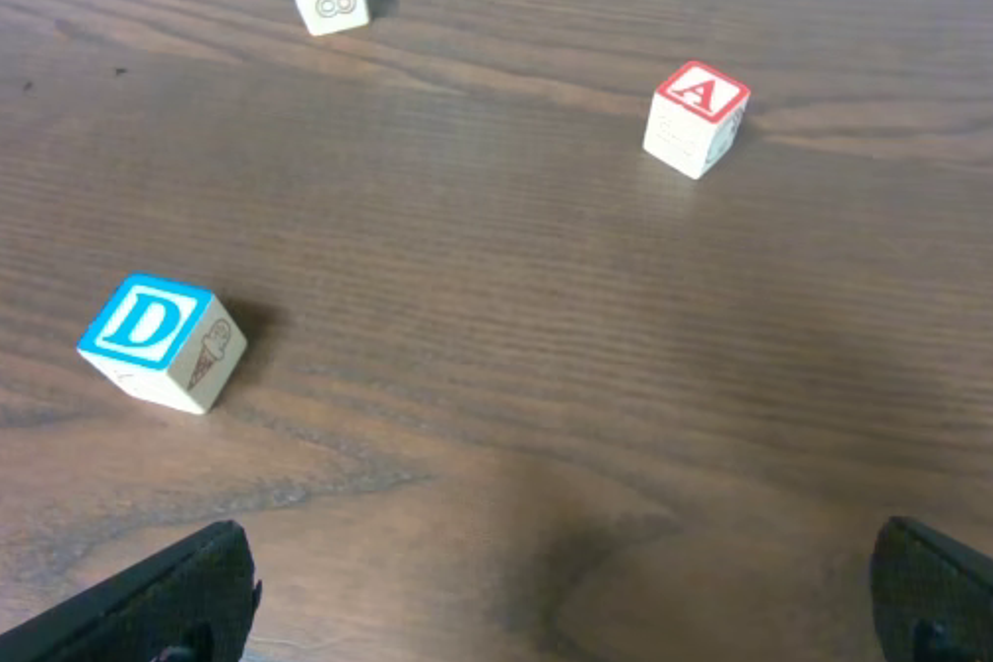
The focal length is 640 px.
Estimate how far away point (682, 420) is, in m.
0.22
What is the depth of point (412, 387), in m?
0.22
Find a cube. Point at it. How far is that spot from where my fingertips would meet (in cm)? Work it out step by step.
Where the fingertips would meet: pixel (550, 572), depth ≈ 9.5 cm
Cube: pixel (160, 341), depth ≈ 18.9 cm
Ahead = object depth - fingertip depth = 18.9 - 9.5 = 9.4 cm
Right of the fingertips ≈ -11.6 cm
Down from the fingertips ≈ -3.4 cm
Total distance = √(ahead² + right² + down²) = √(9.4² + (-11.6)² + (-3.4)²) = 15.3 cm
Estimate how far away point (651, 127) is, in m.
0.27
